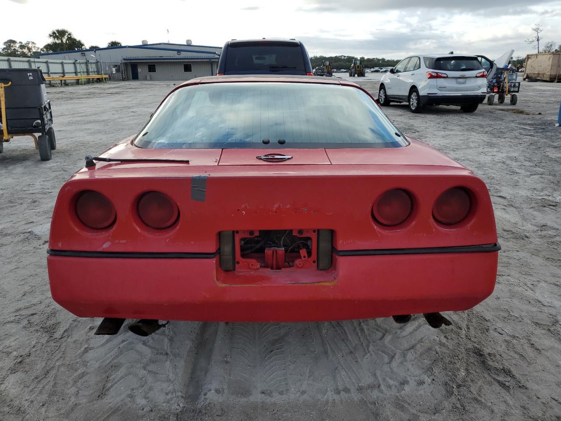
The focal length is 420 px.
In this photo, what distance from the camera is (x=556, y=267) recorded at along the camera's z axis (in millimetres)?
3477

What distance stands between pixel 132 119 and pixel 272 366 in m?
12.0

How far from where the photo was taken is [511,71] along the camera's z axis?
14.7 meters

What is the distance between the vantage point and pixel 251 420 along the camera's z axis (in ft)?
6.28

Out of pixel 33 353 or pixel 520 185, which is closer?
pixel 33 353

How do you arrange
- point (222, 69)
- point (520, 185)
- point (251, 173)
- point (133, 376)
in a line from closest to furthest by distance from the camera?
point (251, 173) → point (133, 376) → point (520, 185) → point (222, 69)

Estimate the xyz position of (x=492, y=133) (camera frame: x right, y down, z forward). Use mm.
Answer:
(4847, -1749, 9641)

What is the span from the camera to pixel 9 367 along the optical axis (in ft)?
7.50

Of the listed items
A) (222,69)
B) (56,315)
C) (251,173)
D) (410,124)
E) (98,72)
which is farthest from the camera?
(98,72)

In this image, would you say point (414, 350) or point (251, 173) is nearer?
point (251, 173)

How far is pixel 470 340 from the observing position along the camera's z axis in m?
2.53

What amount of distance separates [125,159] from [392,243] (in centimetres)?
133

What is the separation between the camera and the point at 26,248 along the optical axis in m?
3.93

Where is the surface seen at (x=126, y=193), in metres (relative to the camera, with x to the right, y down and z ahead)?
(-0.66, -0.07, 1.82)

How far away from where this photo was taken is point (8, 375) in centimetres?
222

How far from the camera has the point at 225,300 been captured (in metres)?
1.89

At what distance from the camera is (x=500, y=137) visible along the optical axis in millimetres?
9180

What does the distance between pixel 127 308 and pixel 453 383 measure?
5.46 feet

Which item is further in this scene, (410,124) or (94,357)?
(410,124)

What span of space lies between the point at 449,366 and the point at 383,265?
84 centimetres

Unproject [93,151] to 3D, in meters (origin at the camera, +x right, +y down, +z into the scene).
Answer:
(-3.71, -1.16, 8.35)

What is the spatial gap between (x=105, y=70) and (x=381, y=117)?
1958 inches

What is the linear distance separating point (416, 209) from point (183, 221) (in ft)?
3.41
